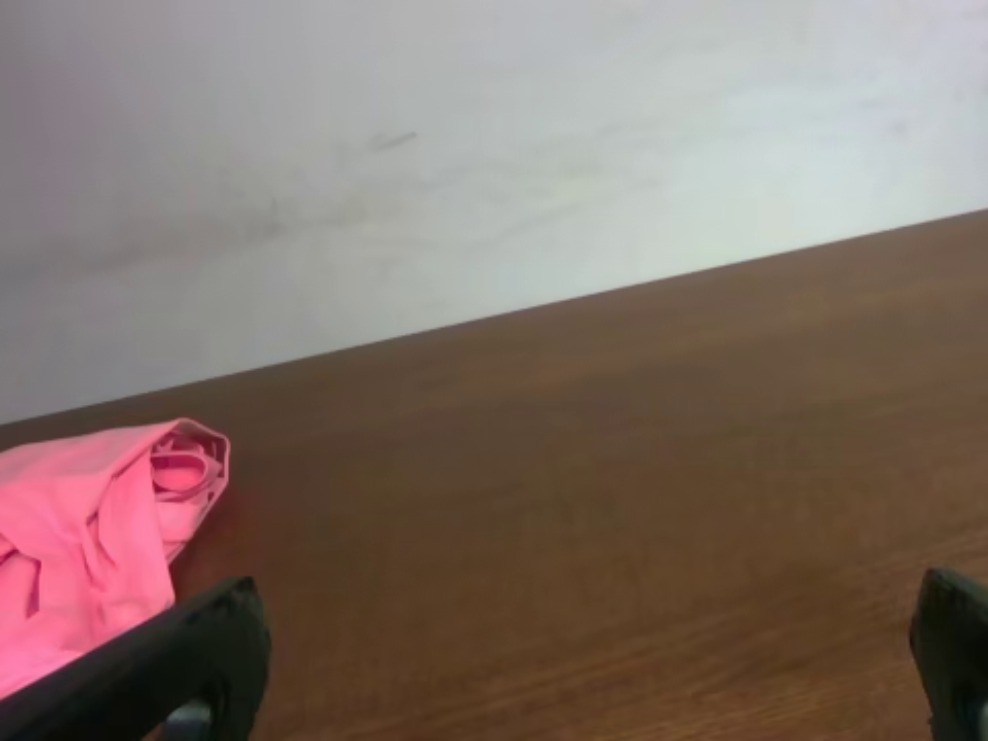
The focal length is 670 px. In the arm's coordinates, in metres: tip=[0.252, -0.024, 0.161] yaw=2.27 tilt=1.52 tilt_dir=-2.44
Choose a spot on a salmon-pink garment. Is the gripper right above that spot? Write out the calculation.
Salmon-pink garment: at (68, 517)
Going straight down, the gripper lands: below the picture
Offset right in the picture ≈ -0.303 m
Offset up in the picture ≈ 0.205 m
Picture right, in the arm's axes = (cos(yaw), sin(yaw)) = (cos(2.27), sin(2.27)) = (-0.644, 0.765)
Picture up, in the arm's axes = (-sin(yaw), cos(yaw)) = (-0.765, -0.644)
Move = offset right × picture right + offset up × picture up = -0.303 × (-0.644, 0.765) + 0.205 × (-0.765, -0.644) = (0.038, -0.364) m
Goal = tip + move = (0.252, -0.024) + (0.038, -0.364) = (0.290, -0.388) m
Length of the move = √(0.038² + (-0.364)²) = 0.366 m
Lined up (within 0.02 m)? 0.366 ≥ 0.02, so no
